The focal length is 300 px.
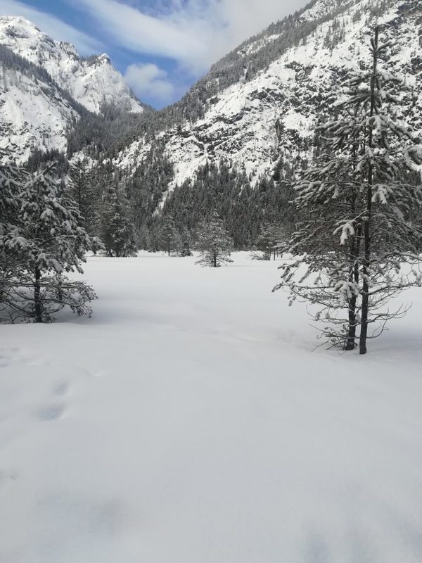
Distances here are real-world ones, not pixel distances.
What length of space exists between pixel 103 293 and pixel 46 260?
7.63 metres

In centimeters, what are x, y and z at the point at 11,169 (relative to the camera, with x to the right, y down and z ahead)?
(-644, -362, 957)

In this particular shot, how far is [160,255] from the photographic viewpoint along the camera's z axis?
74.1 m

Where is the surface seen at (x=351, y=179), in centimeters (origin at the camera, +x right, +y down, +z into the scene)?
(345, -250, 728)

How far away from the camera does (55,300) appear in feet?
33.3

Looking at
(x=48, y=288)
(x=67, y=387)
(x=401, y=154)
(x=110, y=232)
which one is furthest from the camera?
(x=110, y=232)

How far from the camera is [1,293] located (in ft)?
30.5

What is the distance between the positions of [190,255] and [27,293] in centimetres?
5428

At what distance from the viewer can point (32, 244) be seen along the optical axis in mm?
8812

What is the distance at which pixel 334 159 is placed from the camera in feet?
23.1

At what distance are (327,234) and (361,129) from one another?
2.59m

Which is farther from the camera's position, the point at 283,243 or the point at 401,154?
the point at 283,243

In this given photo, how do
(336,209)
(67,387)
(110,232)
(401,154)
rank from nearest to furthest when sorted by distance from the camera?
(67,387)
(401,154)
(336,209)
(110,232)

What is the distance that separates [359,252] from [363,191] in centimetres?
153

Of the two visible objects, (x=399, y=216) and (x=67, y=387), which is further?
(x=399, y=216)

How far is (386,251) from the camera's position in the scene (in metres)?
7.42

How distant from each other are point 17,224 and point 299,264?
9185 mm

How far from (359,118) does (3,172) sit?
10127 millimetres

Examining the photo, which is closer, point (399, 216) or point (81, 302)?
point (399, 216)

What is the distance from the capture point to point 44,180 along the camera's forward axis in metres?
9.59

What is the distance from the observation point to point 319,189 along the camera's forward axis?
23.5 feet

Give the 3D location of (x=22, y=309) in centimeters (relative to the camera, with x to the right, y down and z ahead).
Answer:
(-622, 92, 980)

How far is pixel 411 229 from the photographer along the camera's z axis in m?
7.08
